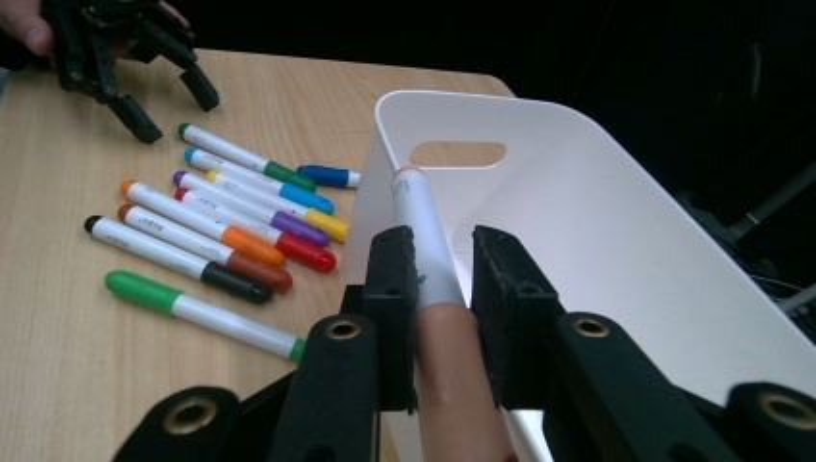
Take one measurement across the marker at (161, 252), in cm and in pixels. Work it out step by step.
Real size ≈ 13.6 cm
Opposite edges: (85, 221), (271, 297)
Size in pixels = √((271 - 85)² + (297 - 221)²) = 201 px
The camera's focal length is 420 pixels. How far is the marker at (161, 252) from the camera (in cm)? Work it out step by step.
Distance = focal length · real size / size in pixels = 420 · 13.6 / 201 = 28.4 cm
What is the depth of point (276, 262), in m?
0.31
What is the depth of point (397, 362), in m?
0.07
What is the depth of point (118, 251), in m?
0.29
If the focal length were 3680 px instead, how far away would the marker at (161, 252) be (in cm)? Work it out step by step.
Distance = focal length · real size / size in pixels = 3680 · 13.6 / 201 = 249.0 cm
